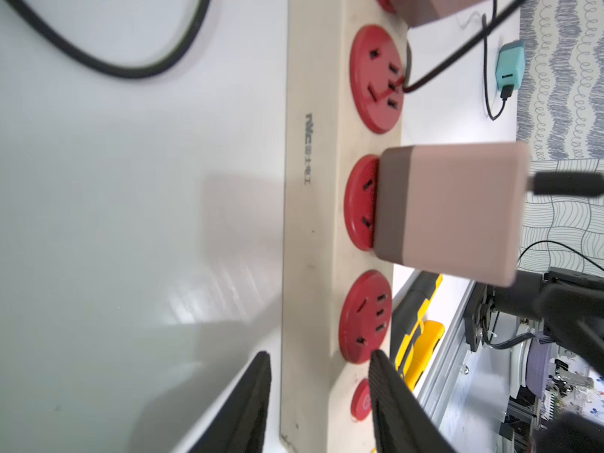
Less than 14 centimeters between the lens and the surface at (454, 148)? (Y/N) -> Y
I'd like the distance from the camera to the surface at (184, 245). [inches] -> It's roughly 3.2 inches from the lens.
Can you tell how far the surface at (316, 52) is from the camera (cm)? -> Somewhere near 8.7 centimeters.
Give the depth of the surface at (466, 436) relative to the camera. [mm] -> 357 millimeters.
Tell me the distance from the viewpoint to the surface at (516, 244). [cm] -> 6.6 centimeters.
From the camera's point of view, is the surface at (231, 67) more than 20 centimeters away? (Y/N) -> N
